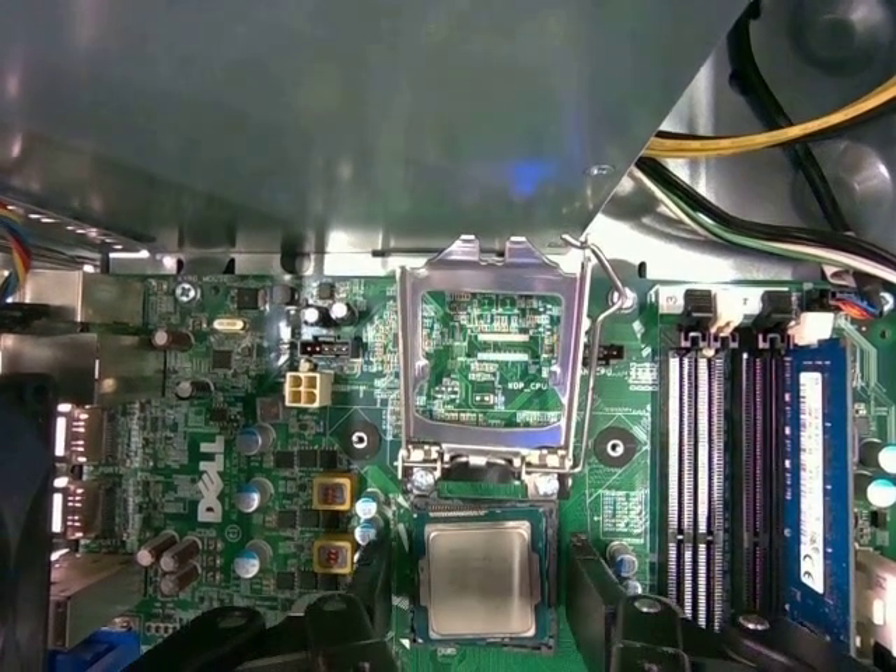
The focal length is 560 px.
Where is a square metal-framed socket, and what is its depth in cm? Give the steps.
Location: (434, 444)
Edge pixels: (401, 359), (581, 359)
Size in the image = 581 - 401 = 180 px
Actual size: about 4.8 cm
Distance from the camera = focal length * actual size / size in the image = 560 * 4.8 / 180 = 14.9 cm
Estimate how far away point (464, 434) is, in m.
0.160
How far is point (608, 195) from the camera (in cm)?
11.4
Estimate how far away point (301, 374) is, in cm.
15.8
